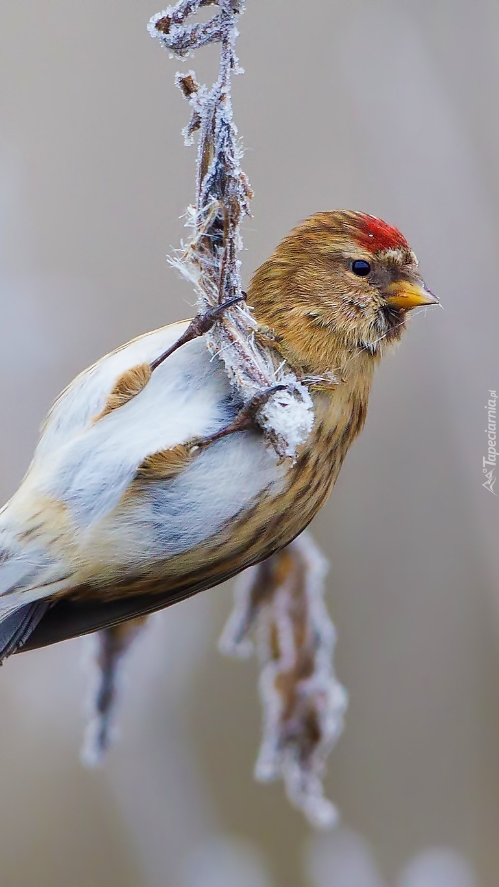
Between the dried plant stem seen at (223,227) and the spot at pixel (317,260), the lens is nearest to the dried plant stem seen at (223,227).
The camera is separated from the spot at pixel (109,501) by 24 centimetres.
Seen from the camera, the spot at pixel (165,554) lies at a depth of 24 centimetres.
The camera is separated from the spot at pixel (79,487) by 24 centimetres.
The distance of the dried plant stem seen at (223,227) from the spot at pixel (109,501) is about 6 centimetres.
